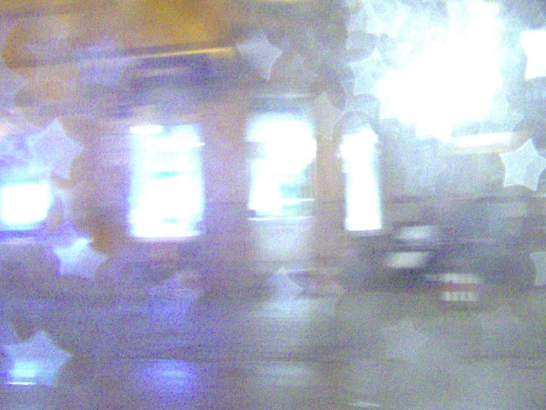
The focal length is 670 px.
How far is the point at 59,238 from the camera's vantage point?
13.5 metres

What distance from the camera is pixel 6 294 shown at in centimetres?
1378

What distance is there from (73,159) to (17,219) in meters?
1.98

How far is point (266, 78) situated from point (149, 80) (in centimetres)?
212

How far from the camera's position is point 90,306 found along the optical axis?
478 inches

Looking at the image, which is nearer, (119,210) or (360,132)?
(119,210)

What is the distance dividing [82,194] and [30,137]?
89.5 inches

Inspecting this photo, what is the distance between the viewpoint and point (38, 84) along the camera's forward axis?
45.0 feet

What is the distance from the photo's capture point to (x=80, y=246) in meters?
13.2

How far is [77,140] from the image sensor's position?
529 inches

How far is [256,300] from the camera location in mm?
11725

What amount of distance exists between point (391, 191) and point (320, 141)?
323 centimetres

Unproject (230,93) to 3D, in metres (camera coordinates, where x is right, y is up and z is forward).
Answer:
(-0.76, 1.98, 12.36)

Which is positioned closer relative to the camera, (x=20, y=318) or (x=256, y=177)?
(x=20, y=318)

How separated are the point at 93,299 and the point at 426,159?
9.15 meters

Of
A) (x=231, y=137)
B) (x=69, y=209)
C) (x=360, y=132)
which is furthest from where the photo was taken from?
(x=360, y=132)

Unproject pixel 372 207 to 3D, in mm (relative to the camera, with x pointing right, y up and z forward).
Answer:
(2234, -52, 14795)

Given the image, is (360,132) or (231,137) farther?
(360,132)

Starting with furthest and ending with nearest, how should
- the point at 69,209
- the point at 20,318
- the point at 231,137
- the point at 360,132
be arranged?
the point at 360,132, the point at 69,209, the point at 231,137, the point at 20,318

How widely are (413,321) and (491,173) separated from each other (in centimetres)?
1168

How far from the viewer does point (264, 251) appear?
12815mm

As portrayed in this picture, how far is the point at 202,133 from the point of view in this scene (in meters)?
12.5

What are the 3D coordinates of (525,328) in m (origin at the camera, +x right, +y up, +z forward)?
(3.17, -1.50, 8.22)
